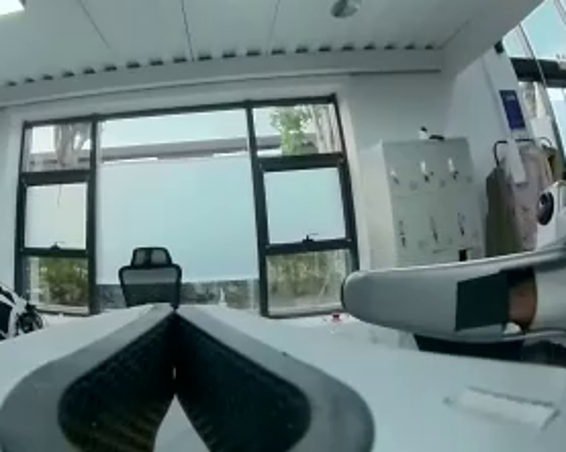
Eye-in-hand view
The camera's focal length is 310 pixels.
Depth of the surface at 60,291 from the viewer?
262.1 centimetres.

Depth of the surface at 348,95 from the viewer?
288.8 centimetres.

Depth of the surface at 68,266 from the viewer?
263.4 centimetres.

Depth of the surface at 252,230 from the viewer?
297.7 centimetres.

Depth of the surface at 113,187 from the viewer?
272.7 centimetres.

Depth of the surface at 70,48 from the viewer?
182.6 centimetres.

